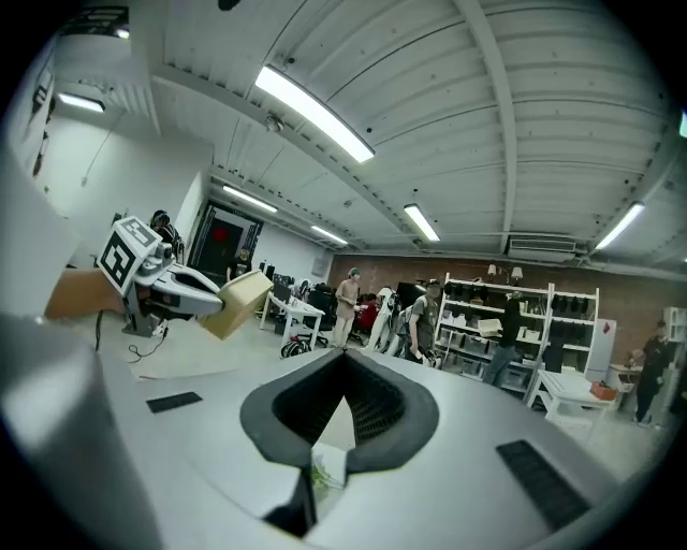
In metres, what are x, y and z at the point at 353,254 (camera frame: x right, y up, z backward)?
(0.363, 0.631, -6.075)

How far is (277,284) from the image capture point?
9.651 ft

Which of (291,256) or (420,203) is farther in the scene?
(291,256)

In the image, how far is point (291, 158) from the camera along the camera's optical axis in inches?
89.08

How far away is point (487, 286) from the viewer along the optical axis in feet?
8.400

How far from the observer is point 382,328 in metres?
3.397

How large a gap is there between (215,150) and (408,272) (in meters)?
5.440

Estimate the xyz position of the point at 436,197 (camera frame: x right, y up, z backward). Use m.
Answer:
(1.523, 1.216, -2.334)

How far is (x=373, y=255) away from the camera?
5.610 metres

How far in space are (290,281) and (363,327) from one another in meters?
2.239

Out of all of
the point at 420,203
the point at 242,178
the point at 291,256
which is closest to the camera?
the point at 420,203

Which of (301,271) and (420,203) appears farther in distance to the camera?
(301,271)

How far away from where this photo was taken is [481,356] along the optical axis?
228.4cm

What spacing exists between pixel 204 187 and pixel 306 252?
146.45 inches

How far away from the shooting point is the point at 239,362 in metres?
1.804

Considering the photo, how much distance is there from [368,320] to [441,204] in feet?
10.233

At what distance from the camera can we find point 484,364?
2262 millimetres

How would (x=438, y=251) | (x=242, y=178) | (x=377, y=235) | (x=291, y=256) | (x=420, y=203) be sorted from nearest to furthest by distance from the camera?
(x=420, y=203) → (x=242, y=178) → (x=438, y=251) → (x=377, y=235) → (x=291, y=256)

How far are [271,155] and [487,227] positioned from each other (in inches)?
165.31

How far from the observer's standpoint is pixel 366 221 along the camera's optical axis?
404.1 cm

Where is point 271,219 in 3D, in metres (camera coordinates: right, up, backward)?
(-2.378, 1.663, -4.892)

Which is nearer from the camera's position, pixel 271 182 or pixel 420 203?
pixel 420 203

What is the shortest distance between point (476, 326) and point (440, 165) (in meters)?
2.913
